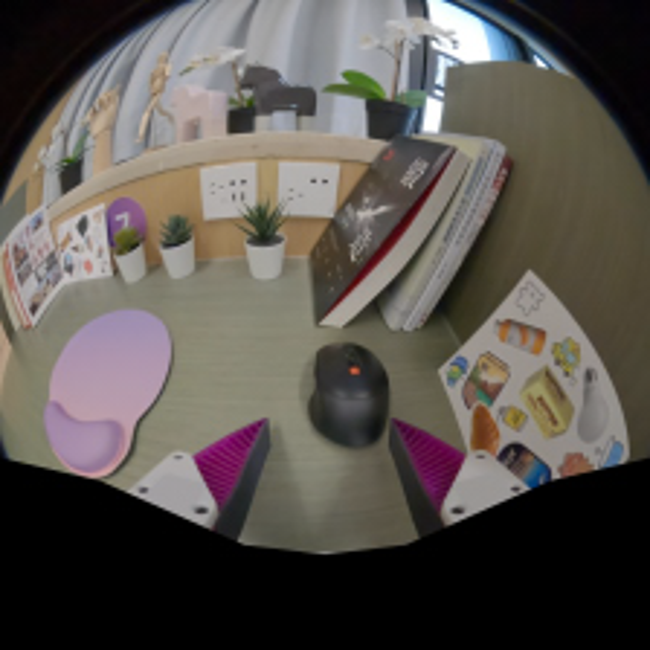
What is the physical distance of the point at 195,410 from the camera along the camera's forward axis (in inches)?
7.97

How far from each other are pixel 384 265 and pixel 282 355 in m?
0.14

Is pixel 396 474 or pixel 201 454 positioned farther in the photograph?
pixel 396 474

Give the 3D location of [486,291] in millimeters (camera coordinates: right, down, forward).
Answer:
(181, -37, 244)

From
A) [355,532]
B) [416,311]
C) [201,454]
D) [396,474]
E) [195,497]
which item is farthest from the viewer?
[416,311]

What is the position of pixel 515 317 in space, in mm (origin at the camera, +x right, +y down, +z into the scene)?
(172, -6, 183)

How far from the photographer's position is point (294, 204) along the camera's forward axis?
0.35 metres

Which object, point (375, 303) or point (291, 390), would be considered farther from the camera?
point (375, 303)

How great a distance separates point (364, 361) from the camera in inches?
8.62

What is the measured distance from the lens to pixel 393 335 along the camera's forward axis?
30.0cm

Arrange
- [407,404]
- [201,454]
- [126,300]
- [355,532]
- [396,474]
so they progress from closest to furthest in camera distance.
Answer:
1. [201,454]
2. [355,532]
3. [396,474]
4. [407,404]
5. [126,300]

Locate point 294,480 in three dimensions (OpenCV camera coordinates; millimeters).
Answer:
(-24, 121, 169)

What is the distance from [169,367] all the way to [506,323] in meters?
0.34

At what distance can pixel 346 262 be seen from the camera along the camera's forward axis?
28.0cm

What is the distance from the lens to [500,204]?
19.9 cm

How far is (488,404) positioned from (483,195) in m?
0.20

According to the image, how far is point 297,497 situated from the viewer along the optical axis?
15.8 cm

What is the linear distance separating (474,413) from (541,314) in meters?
0.11

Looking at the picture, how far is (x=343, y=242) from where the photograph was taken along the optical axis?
0.31 m

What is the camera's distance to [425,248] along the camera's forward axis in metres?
0.25

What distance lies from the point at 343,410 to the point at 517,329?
17.0cm

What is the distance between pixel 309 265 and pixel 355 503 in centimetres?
34.1

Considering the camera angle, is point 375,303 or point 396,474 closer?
point 396,474
